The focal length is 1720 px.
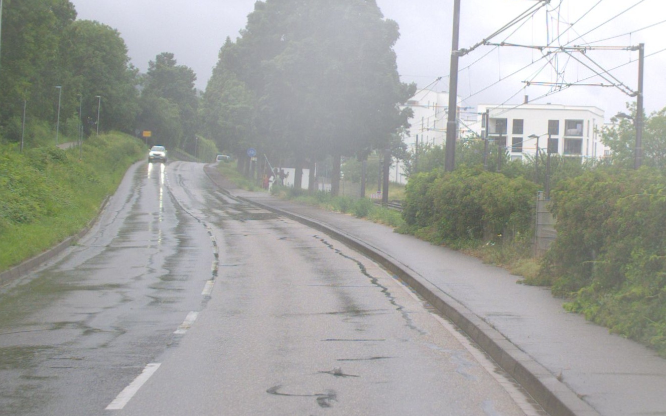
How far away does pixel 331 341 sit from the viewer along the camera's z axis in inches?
663

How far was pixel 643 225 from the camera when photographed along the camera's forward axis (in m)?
18.8

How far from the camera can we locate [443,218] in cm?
4166

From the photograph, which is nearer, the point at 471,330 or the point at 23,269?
the point at 471,330

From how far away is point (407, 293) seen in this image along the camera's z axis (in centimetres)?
2407

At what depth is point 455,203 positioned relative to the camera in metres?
38.6

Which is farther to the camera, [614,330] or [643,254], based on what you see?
[643,254]

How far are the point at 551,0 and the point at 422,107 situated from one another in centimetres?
2743

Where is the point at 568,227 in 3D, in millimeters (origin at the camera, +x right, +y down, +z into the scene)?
(3380, 274, 24605)

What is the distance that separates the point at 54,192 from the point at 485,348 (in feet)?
87.8

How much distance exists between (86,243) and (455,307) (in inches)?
740

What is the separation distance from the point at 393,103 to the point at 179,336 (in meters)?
59.2

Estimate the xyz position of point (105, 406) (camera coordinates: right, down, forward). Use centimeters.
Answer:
(-159, 138, 1205)

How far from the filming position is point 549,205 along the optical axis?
28.9 meters

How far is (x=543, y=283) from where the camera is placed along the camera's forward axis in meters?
24.1

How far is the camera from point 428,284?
24996mm

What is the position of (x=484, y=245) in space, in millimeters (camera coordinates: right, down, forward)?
(2967, 727, 33672)

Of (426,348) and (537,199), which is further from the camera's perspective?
(537,199)

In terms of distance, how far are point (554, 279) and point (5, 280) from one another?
7.81 meters

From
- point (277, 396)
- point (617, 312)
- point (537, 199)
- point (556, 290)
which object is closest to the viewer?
point (277, 396)

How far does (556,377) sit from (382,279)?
1425 cm

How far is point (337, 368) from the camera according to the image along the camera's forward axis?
47.3 ft

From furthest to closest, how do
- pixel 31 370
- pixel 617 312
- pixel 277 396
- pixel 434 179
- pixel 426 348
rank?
pixel 434 179 > pixel 617 312 > pixel 426 348 > pixel 31 370 > pixel 277 396
